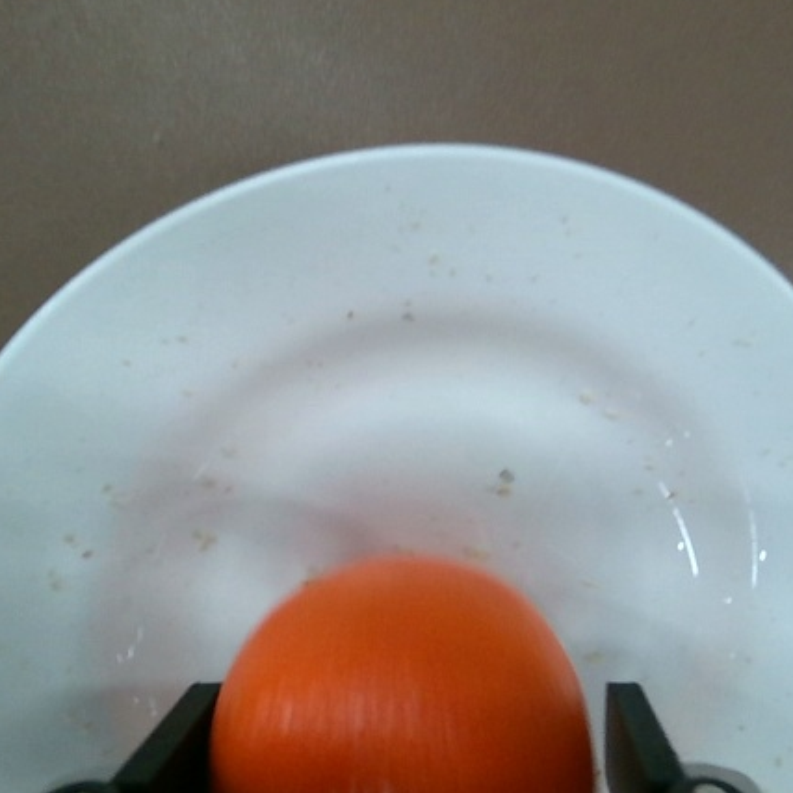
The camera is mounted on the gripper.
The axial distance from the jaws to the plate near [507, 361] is 1.1 centimeters.
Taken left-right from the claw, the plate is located 2.1 centimeters to the right.
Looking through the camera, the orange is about 11.7 centimeters away.
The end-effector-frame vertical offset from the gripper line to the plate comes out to 7.8 centimeters up.
